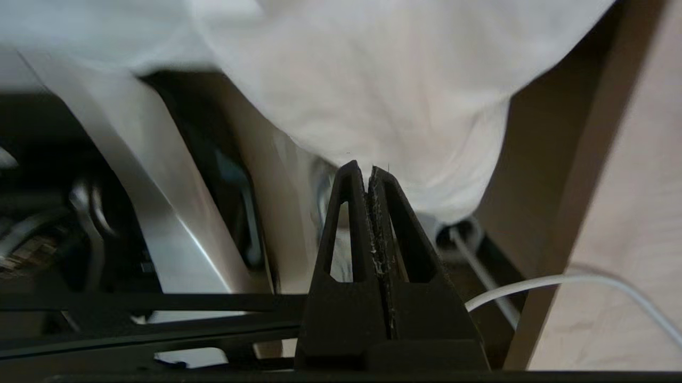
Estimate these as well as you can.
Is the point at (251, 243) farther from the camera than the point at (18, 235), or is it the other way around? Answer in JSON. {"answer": "point at (251, 243)"}
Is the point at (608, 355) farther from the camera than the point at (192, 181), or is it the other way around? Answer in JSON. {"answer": "point at (192, 181)"}
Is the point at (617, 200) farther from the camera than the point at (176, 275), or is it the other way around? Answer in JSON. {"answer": "point at (176, 275)"}
